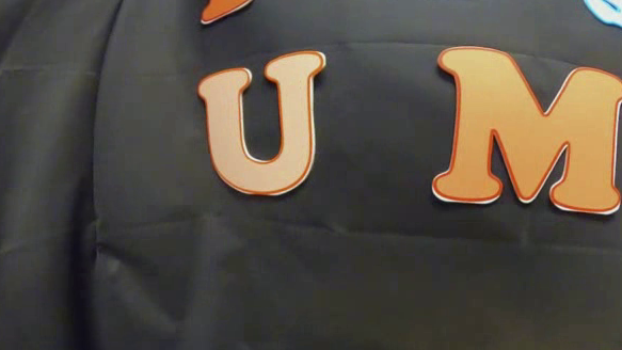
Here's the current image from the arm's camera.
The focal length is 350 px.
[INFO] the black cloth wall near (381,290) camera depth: 58 centimetres
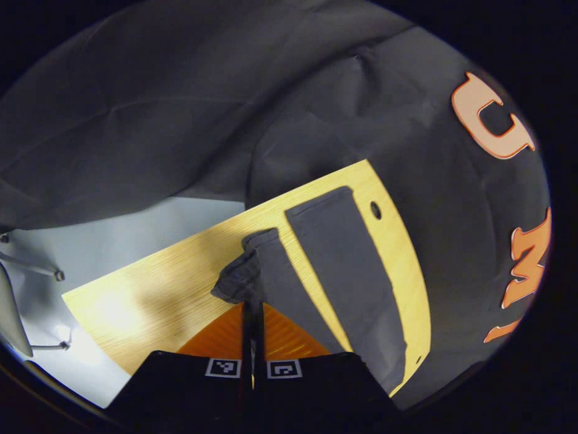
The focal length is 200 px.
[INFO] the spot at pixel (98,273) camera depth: 61 centimetres
